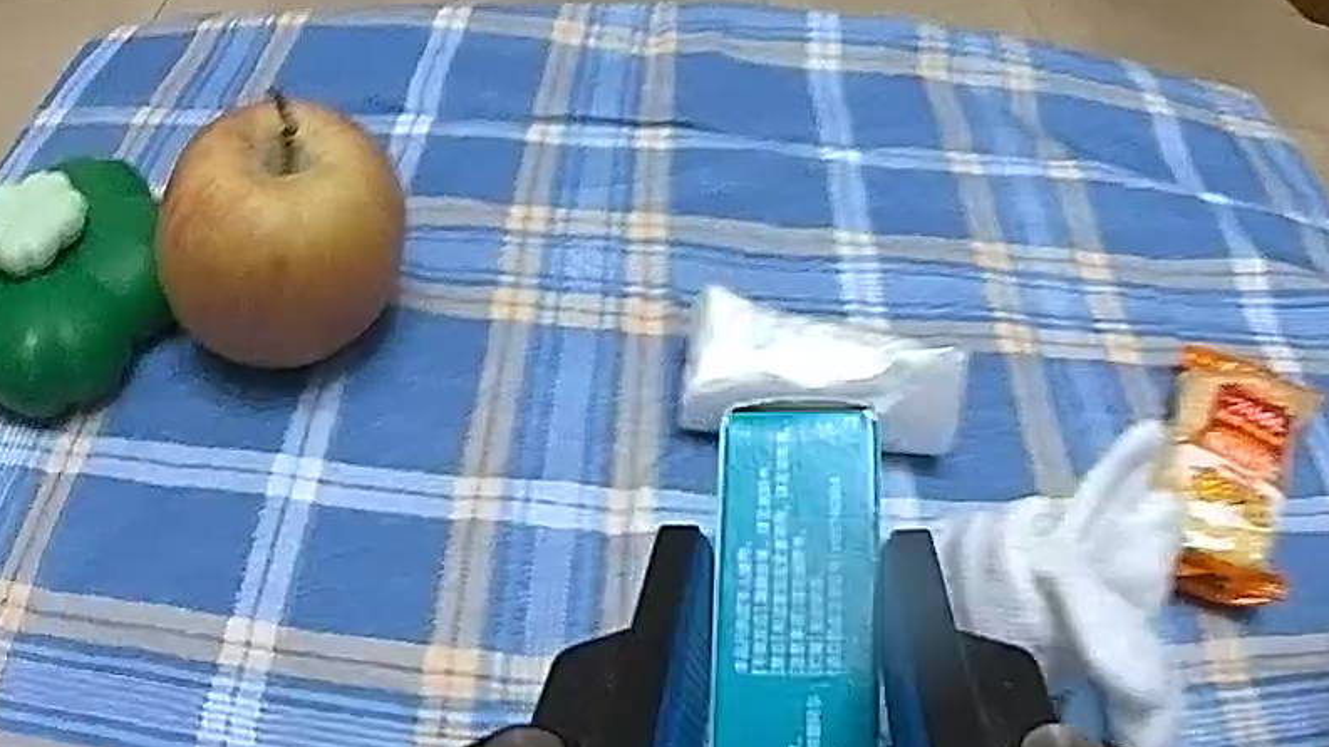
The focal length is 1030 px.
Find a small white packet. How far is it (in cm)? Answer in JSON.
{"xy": [749, 354], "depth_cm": 25.6}
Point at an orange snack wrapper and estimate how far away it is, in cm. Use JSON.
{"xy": [1242, 414], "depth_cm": 27.9}
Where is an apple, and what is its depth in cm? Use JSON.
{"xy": [284, 203], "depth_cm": 22.3}
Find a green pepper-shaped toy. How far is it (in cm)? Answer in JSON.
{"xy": [51, 339], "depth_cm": 21.3}
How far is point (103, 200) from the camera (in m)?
0.245
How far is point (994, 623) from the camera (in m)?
0.190
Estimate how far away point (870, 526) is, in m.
0.117
